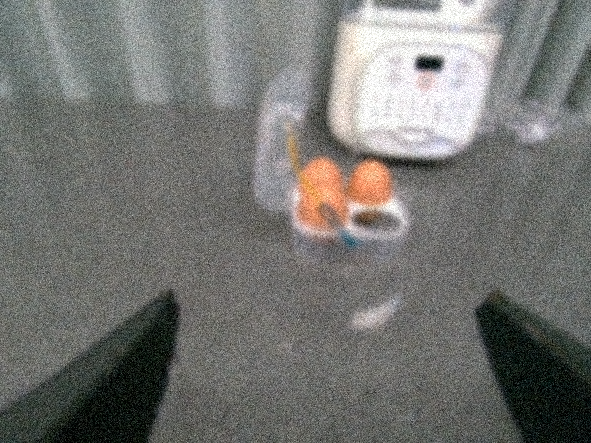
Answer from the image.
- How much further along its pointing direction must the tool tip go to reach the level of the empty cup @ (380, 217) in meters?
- approximately 0.210 m
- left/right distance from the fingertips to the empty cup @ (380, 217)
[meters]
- 0.067 m right
